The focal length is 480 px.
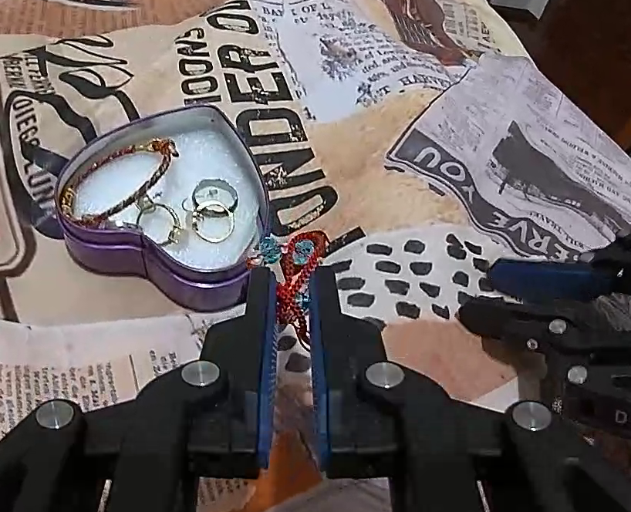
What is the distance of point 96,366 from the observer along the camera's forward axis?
0.180 m

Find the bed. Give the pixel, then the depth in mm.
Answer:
(448, 145), 272 mm

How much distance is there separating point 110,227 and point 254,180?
0.238 ft

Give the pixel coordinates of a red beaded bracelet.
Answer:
(298, 264)

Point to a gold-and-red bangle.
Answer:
[122, 180]

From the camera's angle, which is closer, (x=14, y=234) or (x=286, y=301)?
(x=286, y=301)

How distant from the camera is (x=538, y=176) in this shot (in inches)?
12.12

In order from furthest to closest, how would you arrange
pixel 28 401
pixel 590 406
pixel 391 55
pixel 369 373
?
pixel 391 55, pixel 28 401, pixel 590 406, pixel 369 373

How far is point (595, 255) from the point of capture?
190mm

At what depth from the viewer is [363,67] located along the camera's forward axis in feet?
1.045

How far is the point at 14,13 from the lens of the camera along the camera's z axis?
1.117 ft

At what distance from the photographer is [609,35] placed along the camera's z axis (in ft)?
5.179

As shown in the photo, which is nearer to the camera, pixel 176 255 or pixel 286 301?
pixel 286 301

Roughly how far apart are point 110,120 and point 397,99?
178 millimetres

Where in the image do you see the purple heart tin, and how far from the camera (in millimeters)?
(171, 259), 187 millimeters

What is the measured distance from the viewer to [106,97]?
0.838 ft

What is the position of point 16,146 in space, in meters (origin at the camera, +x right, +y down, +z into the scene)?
(-0.165, -0.053, 0.219)

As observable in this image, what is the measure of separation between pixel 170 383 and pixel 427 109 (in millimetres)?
252

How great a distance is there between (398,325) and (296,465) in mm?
68

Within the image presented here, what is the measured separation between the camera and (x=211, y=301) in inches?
8.14

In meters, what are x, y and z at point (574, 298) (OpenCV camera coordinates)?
(0.115, 0.024, 0.190)
